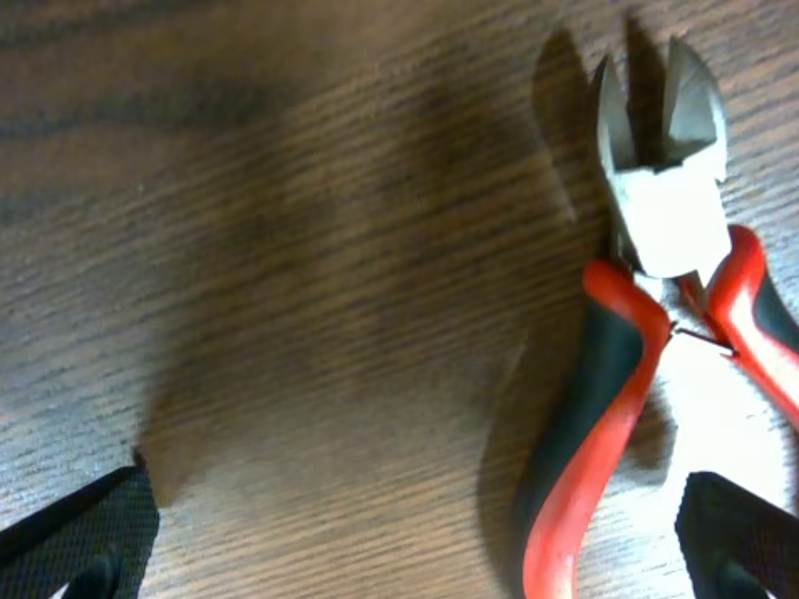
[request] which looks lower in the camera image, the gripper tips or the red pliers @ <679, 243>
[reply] the gripper tips
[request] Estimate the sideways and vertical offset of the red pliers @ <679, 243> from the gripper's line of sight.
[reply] right: 3.5 centimetres, up: 4.8 centimetres
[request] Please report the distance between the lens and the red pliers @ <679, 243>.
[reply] 7.2 centimetres
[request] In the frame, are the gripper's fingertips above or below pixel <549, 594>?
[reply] above
